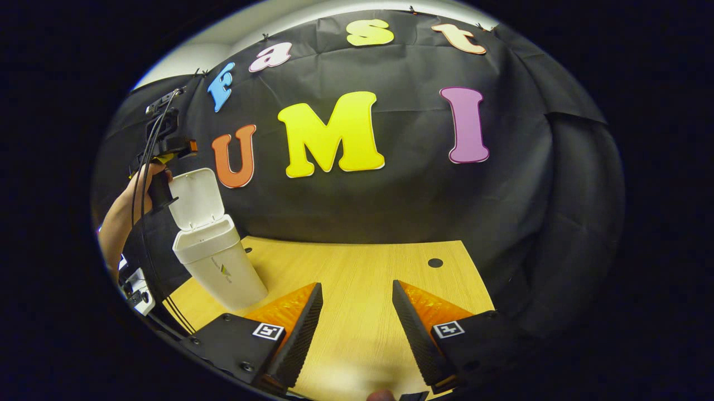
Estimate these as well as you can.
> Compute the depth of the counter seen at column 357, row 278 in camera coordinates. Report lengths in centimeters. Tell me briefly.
Approximately 53.2cm.
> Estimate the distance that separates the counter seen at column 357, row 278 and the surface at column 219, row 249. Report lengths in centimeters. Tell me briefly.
41.8cm or so.
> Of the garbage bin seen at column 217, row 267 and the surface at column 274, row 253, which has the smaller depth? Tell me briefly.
The garbage bin seen at column 217, row 267.
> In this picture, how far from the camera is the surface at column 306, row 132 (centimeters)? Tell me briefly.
About 55.5cm.
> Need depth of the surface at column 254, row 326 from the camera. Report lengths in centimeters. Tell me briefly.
Estimated at 6.3cm.
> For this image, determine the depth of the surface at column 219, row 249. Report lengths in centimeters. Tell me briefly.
Close to 32.2cm.
